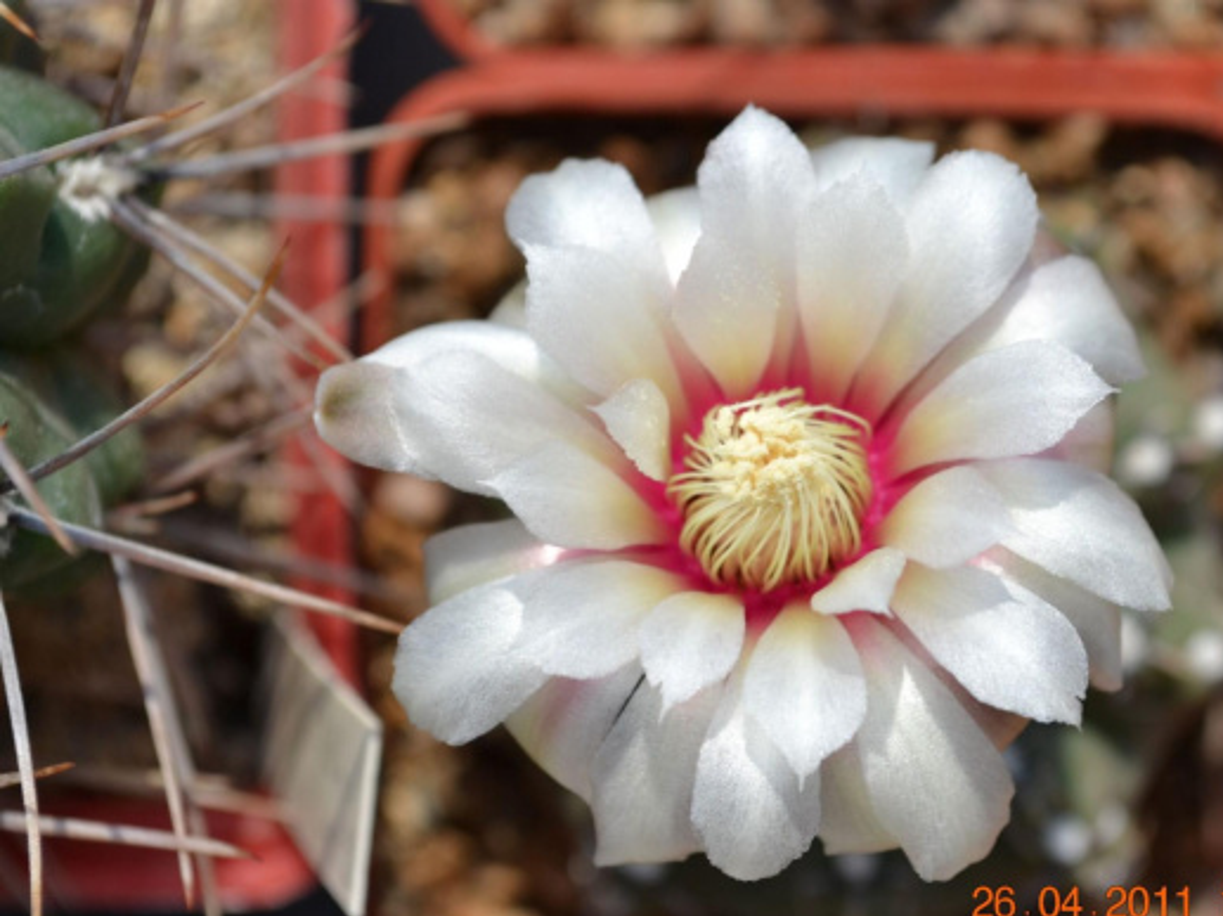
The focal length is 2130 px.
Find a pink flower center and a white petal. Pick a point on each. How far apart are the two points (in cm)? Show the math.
Pink flower center: pixel (774, 491), depth ≈ 13.4 cm
White petal: pixel (448, 405), depth ≈ 12.9 cm
Difference across the image ≈ 2.1 cm
Depth difference = 13.4 - 12.9 = 0.5 cm
Distance = √(difference across the image² + depth difference²) = √(2.1² + 0.5²) = 2.2 cm
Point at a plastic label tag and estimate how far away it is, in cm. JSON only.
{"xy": [322, 763], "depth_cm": 16.7}
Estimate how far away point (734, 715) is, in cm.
12.7
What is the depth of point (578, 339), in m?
0.13
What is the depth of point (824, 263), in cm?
13.4
